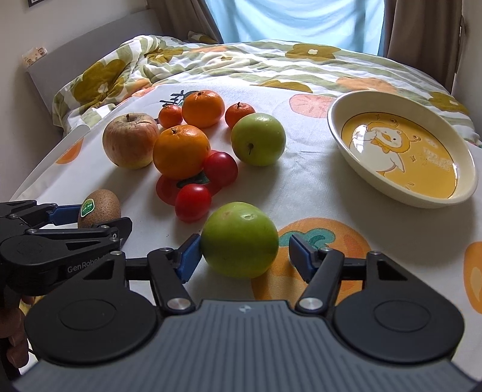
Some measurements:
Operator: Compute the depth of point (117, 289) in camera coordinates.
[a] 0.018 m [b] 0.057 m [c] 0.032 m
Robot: b
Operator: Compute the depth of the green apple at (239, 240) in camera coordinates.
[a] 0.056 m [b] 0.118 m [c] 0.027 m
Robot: b
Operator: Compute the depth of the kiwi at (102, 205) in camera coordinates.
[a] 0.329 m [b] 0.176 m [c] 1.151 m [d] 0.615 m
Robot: b
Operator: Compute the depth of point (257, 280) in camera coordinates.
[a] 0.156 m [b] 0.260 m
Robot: a
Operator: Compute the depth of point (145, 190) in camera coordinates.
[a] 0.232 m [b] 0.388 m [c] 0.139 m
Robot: a
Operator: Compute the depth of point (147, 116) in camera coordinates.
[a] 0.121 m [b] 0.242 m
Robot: b
